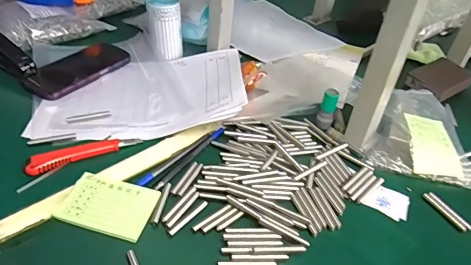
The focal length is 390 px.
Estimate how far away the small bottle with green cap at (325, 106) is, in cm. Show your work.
Edges: (334, 89), (321, 129)
True size parallel to the image plane ≈ 6.1 cm
Size in pixels = √((334 − 321)² + (129 − 89)²) = 42 px
Depth = focal length × true size / size in pixels = 390 × 6.1 / 42 = 56.6 cm
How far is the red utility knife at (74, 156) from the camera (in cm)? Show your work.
Edges: (25, 173), (138, 140)
True size parallel to the image plane ≈ 14.7 cm
Size in pixels = √((138 − 25)² + (173 − 140)²) = 118 px
Depth = focal length × true size / size in pixels = 390 × 14.7 / 118 = 48.6 cm
